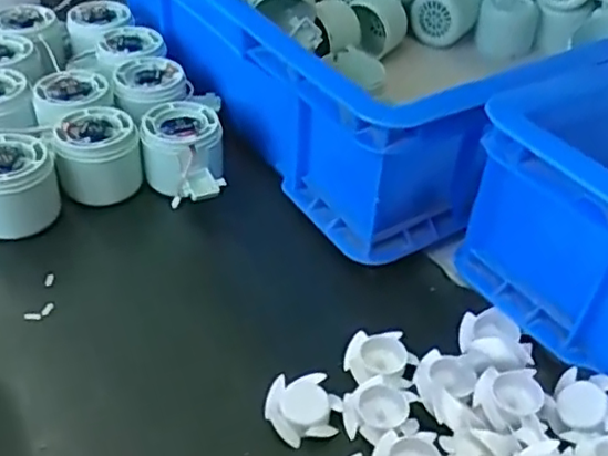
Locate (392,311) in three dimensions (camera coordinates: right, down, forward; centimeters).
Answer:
(5.6, 5.3, 44.7)

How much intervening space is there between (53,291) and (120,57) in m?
0.226

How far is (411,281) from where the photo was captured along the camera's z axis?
464mm

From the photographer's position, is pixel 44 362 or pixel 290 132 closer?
pixel 44 362

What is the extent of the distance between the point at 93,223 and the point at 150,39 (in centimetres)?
18.6

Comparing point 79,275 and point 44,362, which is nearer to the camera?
point 44,362

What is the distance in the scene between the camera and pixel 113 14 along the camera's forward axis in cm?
61.9

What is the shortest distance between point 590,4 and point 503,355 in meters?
0.433

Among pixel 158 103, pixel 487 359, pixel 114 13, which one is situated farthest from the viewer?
pixel 114 13

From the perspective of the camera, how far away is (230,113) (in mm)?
582

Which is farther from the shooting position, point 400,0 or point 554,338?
point 400,0

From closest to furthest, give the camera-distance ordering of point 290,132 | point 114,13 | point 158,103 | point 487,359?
1. point 487,359
2. point 290,132
3. point 158,103
4. point 114,13

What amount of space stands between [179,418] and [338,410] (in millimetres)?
86

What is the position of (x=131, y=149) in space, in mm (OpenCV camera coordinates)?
(-121, -55, 496)

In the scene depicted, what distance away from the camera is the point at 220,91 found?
1.893 ft

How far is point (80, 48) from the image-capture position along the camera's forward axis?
604mm

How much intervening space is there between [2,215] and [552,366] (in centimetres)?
35.8

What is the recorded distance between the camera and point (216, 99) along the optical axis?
22.61 inches

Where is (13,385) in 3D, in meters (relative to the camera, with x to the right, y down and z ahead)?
(-0.162, 0.088, 0.395)

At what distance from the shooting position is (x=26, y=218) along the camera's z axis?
1.558 ft

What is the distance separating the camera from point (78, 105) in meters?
0.510

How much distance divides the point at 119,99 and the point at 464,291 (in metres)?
0.297

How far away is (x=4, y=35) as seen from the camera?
58.7cm
